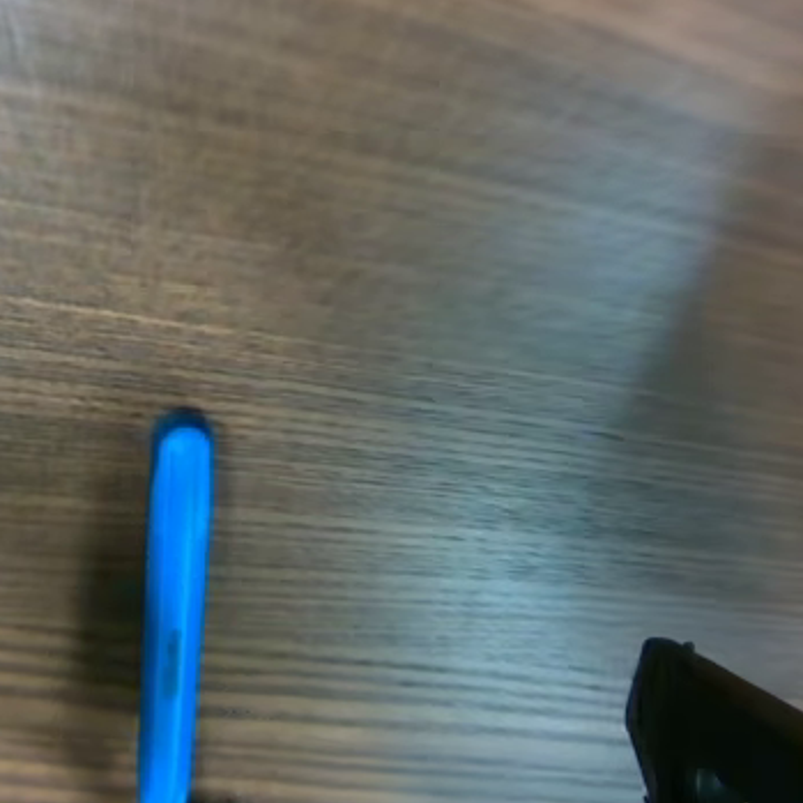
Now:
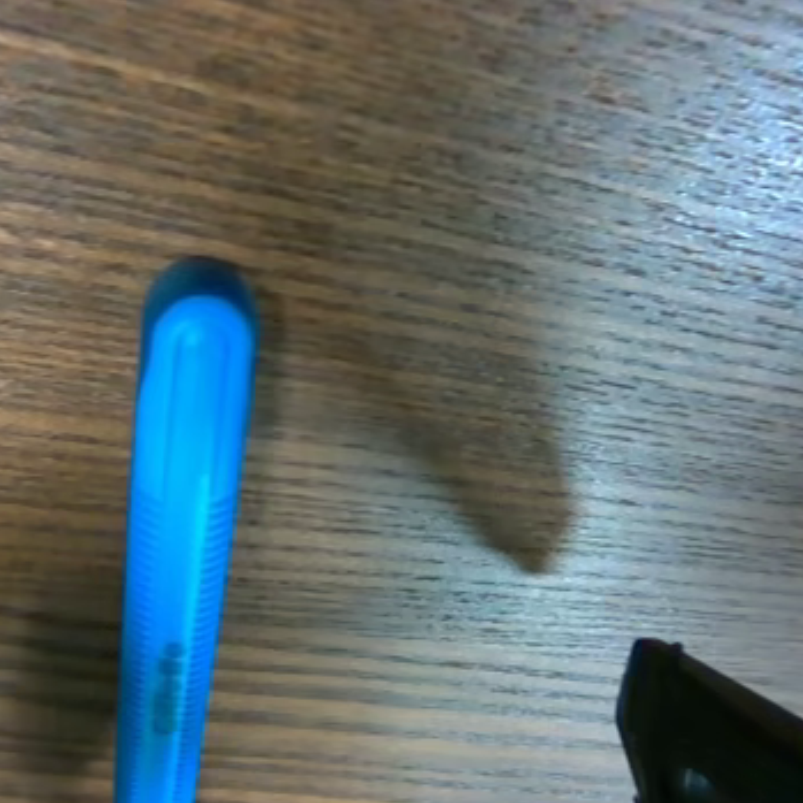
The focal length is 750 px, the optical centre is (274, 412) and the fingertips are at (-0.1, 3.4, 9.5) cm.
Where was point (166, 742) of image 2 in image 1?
[171, 724]
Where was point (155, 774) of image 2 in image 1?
[164, 758]
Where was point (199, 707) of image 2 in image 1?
[192, 693]
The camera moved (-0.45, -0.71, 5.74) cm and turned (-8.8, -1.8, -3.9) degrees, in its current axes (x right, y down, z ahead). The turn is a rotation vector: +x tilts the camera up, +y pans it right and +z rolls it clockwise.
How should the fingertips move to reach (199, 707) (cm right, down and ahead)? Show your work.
Same point in image 1: (192, 693)
Lens distortion: small
Without the rotation = (192, 693) rotated by (8.8, 1.8, 3.9) degrees = (205, 562)
Parallax in y = 562 - 707 = -145 px
Pixels from centre = 562 - 412 = 150 px
Depth = (focal length * move down - pixels from centre * move ahead) / parallax = (750 * (-0.71) - 150 * 5.74) / (-145) = (-532.5 - 861) / (-145) = -1393.5 / (-145) = 9.6 cm
Right of the camera = (x - centre x) * depth / focal length = (199 - 274) * 9.6 / 750 = -1.0 cm
Down from the camera = (y - centre y) * depth / focal length = (707 - 412) * 9.6 / 750 = 3.8 cm
From the fingertips = (right, down, depth) - fingertips = (-1.0, 3.8, 9.6) - (-0.1, 3.4, 9.5) = (-0.9, 0.4, 0.1) cm
Would closing now pinch that exact spot? yes
